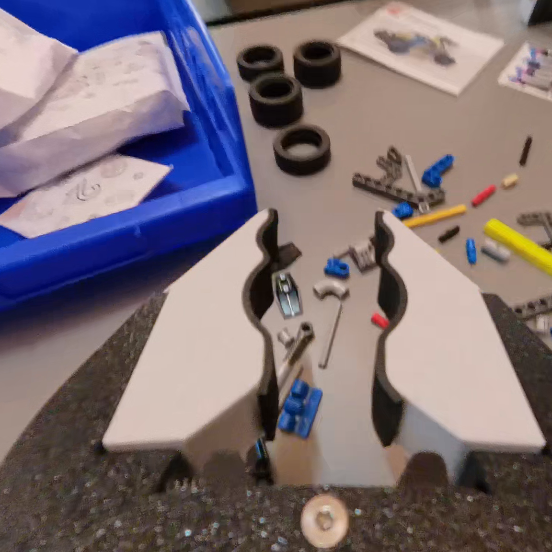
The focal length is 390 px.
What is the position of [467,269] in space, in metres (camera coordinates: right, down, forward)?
(0.120, -0.005, 0.225)

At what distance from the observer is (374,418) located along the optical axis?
0.080m

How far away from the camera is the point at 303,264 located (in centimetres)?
24.3

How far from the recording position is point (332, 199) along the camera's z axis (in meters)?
0.268

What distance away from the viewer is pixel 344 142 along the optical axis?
29.5 cm

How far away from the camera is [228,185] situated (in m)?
0.214

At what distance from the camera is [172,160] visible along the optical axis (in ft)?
0.998

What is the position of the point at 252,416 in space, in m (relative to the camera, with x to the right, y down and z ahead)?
(-0.003, 0.025, 0.073)

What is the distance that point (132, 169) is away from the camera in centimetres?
28.3

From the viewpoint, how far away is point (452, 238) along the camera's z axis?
0.779 feet

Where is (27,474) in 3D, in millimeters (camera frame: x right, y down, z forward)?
(-37, 30, 66)

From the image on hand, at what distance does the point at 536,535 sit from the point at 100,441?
6.5 centimetres

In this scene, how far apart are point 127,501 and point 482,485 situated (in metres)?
0.053

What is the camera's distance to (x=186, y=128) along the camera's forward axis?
1.057 feet
